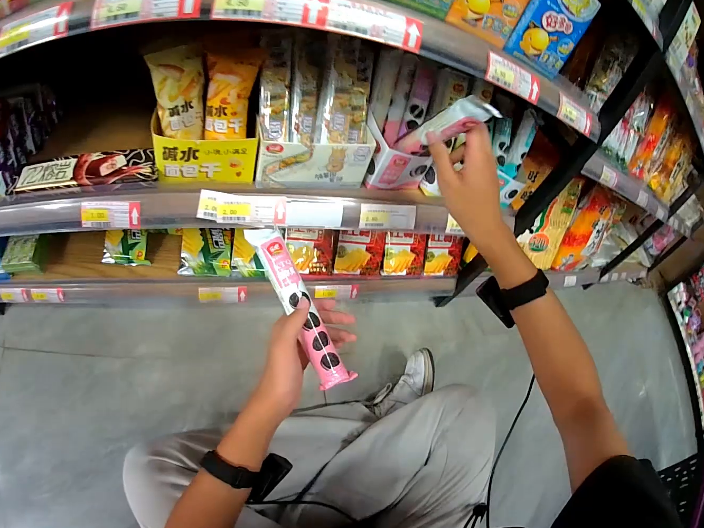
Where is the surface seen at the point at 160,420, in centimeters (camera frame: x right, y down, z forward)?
(-35.8, 29.6, 48.2)

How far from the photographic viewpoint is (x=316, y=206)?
1.466 feet

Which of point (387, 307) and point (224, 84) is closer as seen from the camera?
point (224, 84)

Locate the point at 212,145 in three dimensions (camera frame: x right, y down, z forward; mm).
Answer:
(-162, -143, 341)

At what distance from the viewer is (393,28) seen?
240mm

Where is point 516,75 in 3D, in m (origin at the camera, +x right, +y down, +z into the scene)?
(0.198, -0.222, 0.300)

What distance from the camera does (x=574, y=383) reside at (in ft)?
0.932

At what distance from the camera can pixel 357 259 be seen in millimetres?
666

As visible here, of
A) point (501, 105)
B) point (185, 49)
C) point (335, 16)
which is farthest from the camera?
point (501, 105)

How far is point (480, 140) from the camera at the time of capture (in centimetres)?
34.2

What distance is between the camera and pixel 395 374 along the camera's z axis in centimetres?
72.2

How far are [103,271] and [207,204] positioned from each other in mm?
329

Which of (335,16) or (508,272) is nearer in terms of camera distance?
(335,16)

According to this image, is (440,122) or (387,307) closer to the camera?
(440,122)

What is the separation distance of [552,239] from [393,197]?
0.650 m

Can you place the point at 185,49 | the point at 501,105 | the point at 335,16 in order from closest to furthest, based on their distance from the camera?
the point at 335,16 → the point at 185,49 → the point at 501,105

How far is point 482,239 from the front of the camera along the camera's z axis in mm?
343

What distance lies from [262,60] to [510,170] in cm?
45.6

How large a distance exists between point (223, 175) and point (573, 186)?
2.998 ft

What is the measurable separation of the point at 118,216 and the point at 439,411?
553mm

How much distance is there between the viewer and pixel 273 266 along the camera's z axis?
0.357 meters

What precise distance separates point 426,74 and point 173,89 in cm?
36.1

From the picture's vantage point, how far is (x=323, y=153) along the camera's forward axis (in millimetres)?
395
